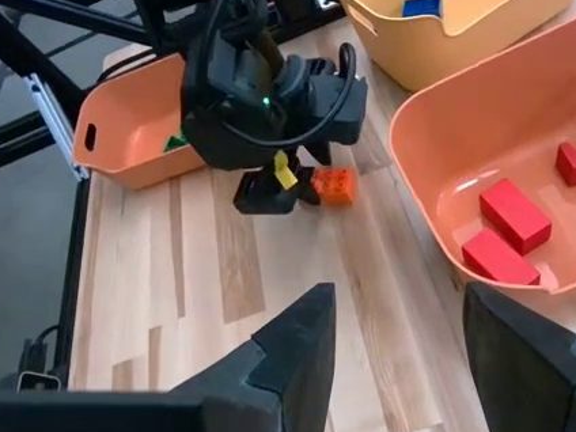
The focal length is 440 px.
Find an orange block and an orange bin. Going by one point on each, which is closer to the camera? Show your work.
Orange block: pixel (334, 184), depth ≈ 45.5 cm
Orange bin: pixel (128, 122), depth ≈ 61.8 cm
Depths: 45.5 < 61.8
Answer: orange block
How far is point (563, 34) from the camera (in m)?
0.356
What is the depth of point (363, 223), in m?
0.454
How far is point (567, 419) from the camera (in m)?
0.063
